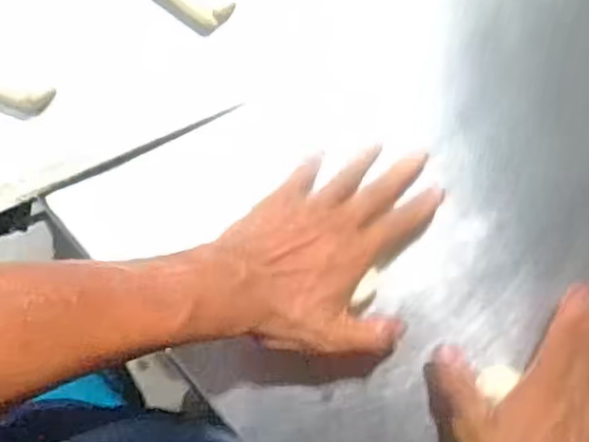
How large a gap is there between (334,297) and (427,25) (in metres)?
0.230

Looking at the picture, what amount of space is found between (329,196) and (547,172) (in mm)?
182

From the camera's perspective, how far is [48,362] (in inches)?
11.79

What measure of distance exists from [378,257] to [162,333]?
164mm

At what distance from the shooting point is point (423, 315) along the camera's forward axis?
0.491 meters

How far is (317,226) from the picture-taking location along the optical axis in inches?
17.02

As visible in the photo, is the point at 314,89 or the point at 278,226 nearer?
the point at 278,226

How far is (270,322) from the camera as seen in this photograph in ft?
1.316

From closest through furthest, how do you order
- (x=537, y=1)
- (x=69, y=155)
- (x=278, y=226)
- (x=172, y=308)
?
(x=172, y=308)
(x=278, y=226)
(x=69, y=155)
(x=537, y=1)

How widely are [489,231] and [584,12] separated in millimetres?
185

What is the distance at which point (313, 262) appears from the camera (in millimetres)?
419

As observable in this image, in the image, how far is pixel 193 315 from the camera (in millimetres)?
365

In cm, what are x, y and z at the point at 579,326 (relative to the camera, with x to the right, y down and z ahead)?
(19.6, 7.3, 45.5)

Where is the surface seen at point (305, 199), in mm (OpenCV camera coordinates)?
(8, -14, 442)

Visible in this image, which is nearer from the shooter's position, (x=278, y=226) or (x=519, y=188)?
(x=278, y=226)

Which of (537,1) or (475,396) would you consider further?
(537,1)

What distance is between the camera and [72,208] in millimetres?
485

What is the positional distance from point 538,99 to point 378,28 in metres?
0.132

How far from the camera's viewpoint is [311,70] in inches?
19.84

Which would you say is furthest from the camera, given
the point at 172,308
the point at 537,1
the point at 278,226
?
the point at 537,1

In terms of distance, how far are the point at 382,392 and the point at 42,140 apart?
0.964 ft

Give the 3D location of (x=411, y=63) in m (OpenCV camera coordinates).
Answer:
(0.089, -0.119, 0.516)

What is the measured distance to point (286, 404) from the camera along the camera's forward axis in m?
0.474
